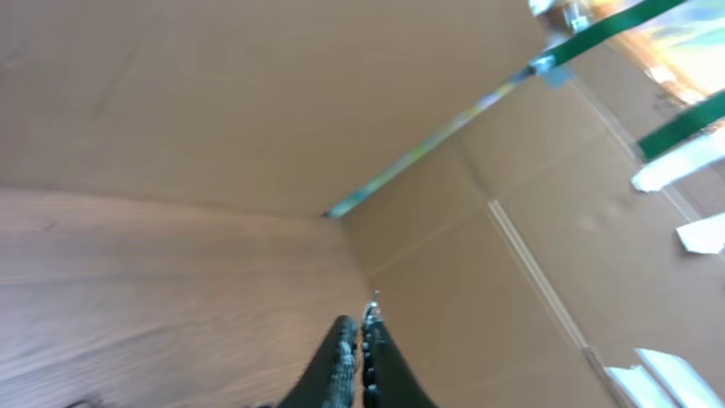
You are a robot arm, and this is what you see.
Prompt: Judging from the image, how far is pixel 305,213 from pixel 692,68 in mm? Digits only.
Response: 950

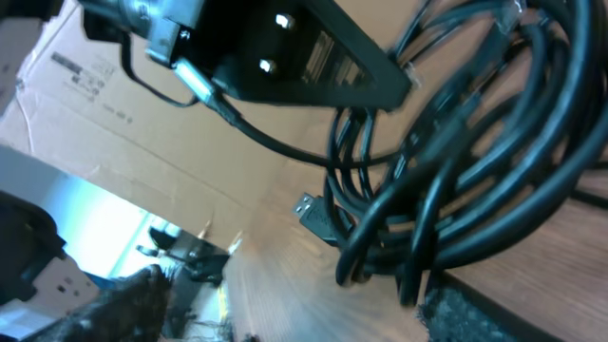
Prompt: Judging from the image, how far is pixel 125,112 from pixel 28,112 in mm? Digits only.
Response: 216

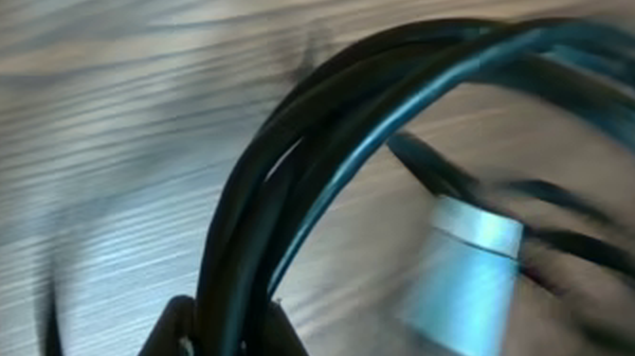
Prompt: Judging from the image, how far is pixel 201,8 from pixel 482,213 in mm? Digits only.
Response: 207

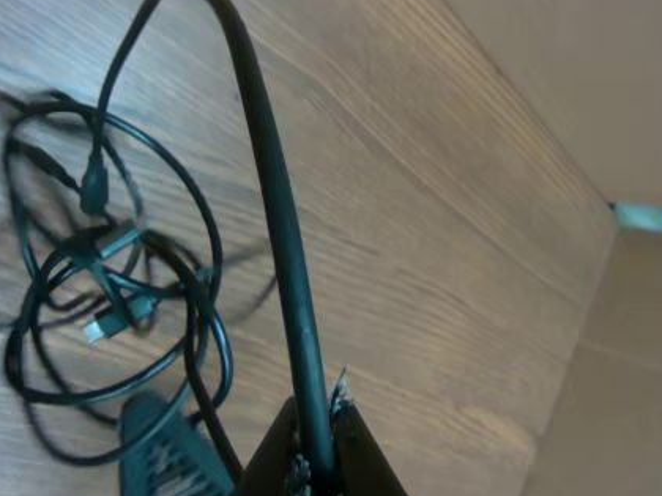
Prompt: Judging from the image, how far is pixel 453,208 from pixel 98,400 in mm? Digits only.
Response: 407

